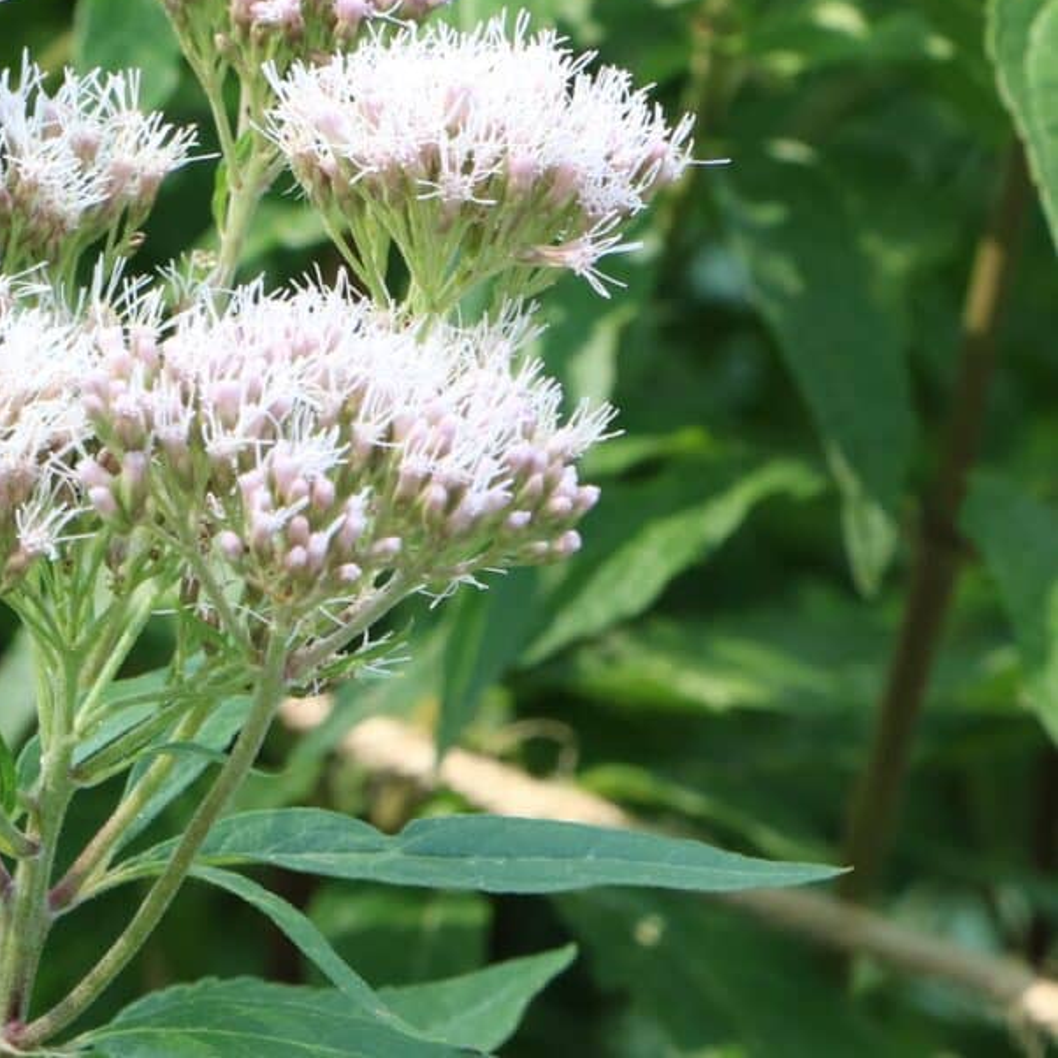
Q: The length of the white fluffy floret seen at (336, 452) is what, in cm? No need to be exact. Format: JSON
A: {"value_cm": 5}
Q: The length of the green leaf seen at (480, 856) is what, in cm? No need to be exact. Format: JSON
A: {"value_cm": 7}
